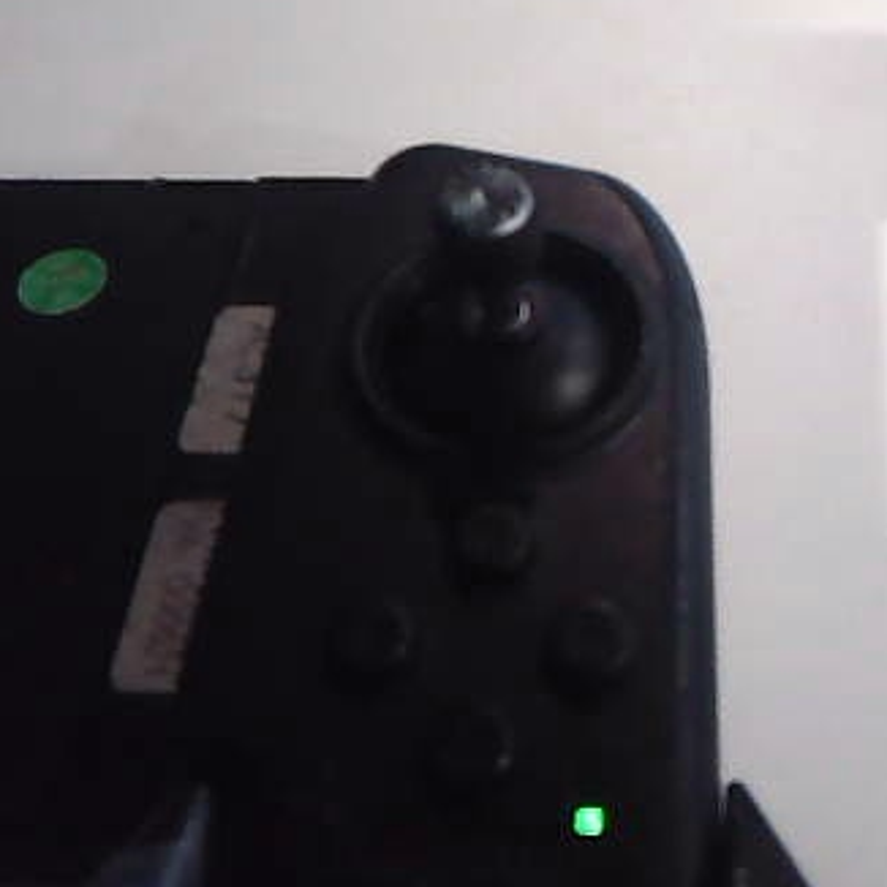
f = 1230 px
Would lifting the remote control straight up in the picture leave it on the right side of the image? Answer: no
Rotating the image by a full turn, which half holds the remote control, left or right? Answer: left
